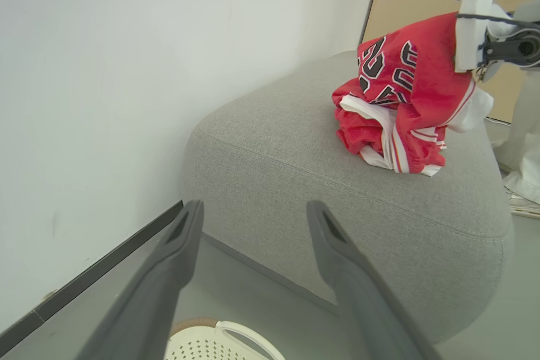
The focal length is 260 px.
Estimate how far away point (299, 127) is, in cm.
42.6
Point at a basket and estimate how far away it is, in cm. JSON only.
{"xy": [202, 349], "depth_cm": 37.0}
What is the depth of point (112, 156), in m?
0.471
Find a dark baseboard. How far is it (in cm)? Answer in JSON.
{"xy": [3, 342], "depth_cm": 40.1}
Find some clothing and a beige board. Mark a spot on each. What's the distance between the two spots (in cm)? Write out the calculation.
Clothing: at (408, 81), depth ≈ 31.1 cm
Beige board: at (406, 4), depth ≈ 110.4 cm
Gap in the image plane ≈ 78.8 cm
Depth gap = 110.4 − 31.1 = 79.3 cm
Distance = √(gap in the image plane² + depth gap²) = √(78.8² + 79.3²) = 111.8 cm
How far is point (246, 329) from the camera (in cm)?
33.4
